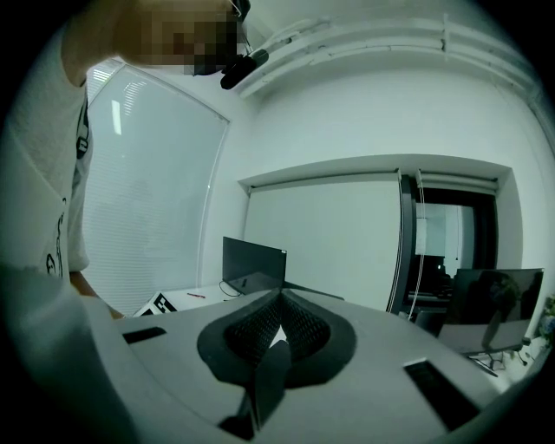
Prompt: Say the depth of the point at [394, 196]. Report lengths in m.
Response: 0.669 m.

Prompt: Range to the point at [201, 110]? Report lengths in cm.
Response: 93.1 cm.

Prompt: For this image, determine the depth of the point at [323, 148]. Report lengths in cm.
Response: 83.5 cm.

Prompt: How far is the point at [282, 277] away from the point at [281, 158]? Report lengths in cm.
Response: 92.0 cm.

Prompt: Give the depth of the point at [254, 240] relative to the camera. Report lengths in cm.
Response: 129.1 cm.

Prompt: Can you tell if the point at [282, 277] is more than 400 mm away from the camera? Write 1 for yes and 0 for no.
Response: 1

